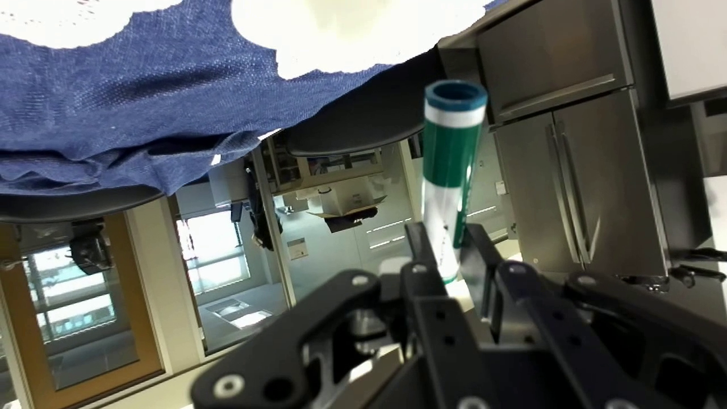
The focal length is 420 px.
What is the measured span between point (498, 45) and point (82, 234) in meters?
4.756

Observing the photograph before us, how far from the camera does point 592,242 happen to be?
9.174ft

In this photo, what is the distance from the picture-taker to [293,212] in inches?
179.21

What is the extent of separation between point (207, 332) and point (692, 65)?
429.1 centimetres

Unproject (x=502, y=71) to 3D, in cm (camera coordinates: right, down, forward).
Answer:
(97.8, -95.8, 300.1)

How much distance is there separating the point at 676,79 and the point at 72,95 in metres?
2.971

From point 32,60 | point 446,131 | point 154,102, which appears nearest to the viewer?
point 446,131

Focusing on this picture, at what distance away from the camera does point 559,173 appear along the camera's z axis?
9.269 feet

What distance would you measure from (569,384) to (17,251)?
4077 mm

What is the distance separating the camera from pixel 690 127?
266.6 centimetres

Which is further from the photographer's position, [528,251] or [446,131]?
[528,251]

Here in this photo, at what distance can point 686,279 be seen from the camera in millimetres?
2417

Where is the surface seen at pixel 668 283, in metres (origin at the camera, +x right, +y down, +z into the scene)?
(1.788, 0.466, 2.476)

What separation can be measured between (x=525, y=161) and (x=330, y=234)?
2371 mm

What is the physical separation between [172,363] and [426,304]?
4.071m

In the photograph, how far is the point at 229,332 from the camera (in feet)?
13.312

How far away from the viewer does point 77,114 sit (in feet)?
1.487

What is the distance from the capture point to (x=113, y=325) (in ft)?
13.474

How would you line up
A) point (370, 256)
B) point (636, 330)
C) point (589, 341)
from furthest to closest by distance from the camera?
point (370, 256) > point (636, 330) > point (589, 341)

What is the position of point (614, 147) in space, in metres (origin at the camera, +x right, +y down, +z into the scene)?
(1.490, -0.347, 2.511)

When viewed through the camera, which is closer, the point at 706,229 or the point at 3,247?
the point at 706,229

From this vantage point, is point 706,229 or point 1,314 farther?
point 1,314

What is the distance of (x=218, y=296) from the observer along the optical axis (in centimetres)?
467.3
